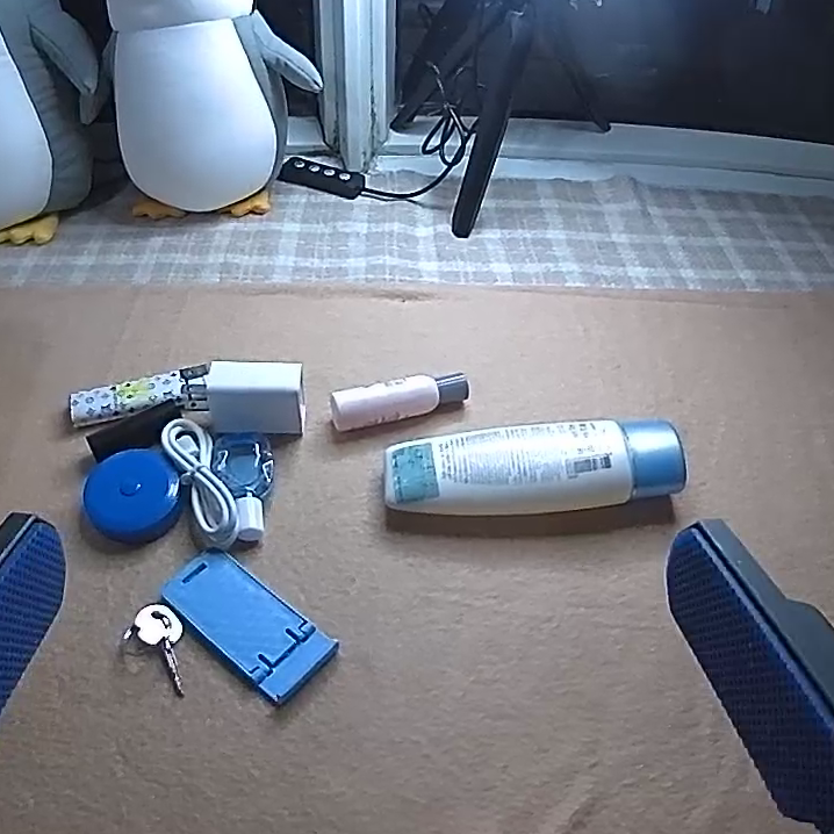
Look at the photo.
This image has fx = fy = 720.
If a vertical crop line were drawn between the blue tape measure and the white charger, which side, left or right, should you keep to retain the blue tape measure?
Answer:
left
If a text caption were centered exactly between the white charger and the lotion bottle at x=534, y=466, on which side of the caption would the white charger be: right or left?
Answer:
left
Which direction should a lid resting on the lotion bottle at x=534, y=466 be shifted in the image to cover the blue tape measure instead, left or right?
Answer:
left
